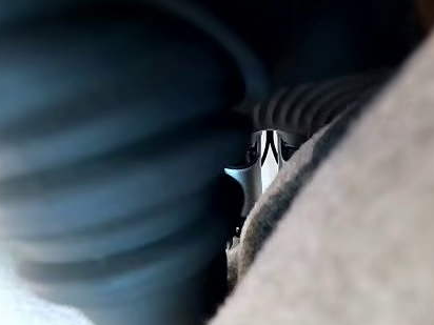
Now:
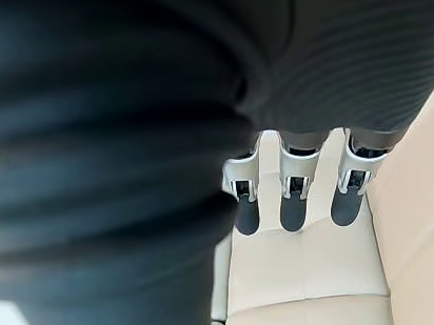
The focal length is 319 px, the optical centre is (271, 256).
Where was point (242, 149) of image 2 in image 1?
on the gripper
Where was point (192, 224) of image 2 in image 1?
on the gripper
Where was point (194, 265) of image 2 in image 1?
on the gripper
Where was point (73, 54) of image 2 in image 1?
on the gripper
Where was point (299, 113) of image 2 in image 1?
on the gripper
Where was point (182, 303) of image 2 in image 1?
on the gripper
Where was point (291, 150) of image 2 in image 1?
on the gripper
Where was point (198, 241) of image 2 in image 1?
on the gripper
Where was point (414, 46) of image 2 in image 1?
on the gripper
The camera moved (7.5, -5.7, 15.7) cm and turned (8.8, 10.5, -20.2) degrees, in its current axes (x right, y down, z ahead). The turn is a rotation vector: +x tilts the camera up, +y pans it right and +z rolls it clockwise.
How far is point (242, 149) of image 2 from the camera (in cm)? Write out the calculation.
Match in image 1: it moves with the camera, so can't triangulate
Depth by eye ~ 6.2 cm
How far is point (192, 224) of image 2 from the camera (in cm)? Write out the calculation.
Match in image 1: it moves with the camera, so can't triangulate
Depth by eye ~ 5.7 cm
